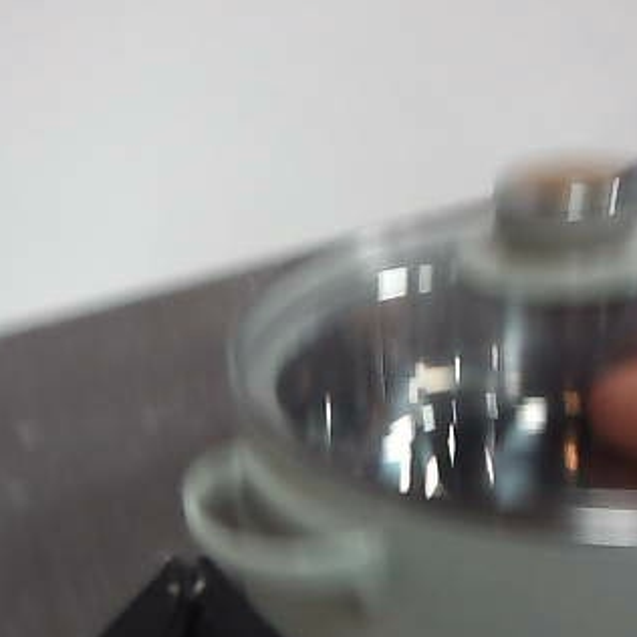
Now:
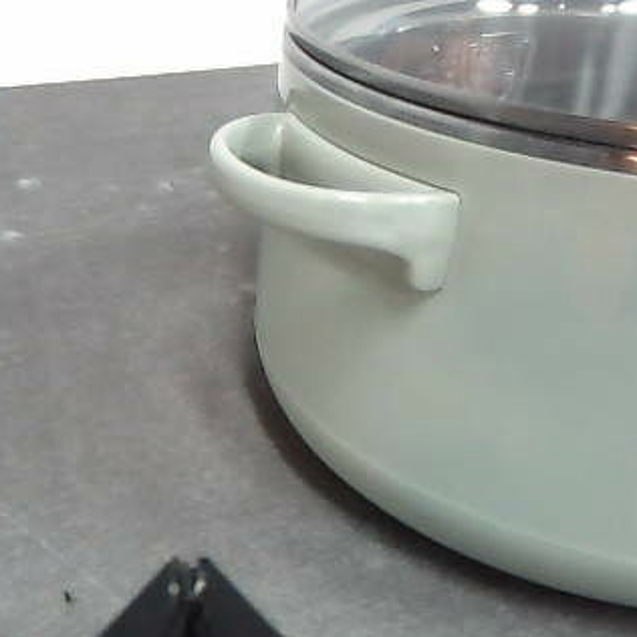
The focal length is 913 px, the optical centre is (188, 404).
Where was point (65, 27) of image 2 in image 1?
[44, 273]
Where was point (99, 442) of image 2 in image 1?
out of view
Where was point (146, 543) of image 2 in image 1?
out of view
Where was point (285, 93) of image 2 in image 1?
[237, 429]
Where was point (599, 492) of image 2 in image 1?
out of view
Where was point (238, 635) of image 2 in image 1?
on the gripper
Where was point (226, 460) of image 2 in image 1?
out of view
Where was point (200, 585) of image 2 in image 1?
on the gripper
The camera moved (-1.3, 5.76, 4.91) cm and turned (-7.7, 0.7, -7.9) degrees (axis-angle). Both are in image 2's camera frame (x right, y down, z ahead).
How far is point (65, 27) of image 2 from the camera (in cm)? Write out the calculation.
In image 1: (44, 273)
Lens distortion: small
With the camera's turn undone = (44, 273) rotated by (7.7, -0.7, 7.9) degrees = (57, 124)
Parallax in y = 124 - 27 = 97 px
Pixels from centre = 124 - 404 = -280 px
Depth = (focal length × move down - pixels from centre × move ahead) / parallax = (913 × 5.76 - (-280) × 4.91) / 97 = (5258.88 - (-1374.8)) / 97 = 6633.68 / 97 = 68.4 cm
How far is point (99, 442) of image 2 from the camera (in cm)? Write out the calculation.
In image 1: out of view, so can't triangulate
Estimated depth ≈ 33.4 cm
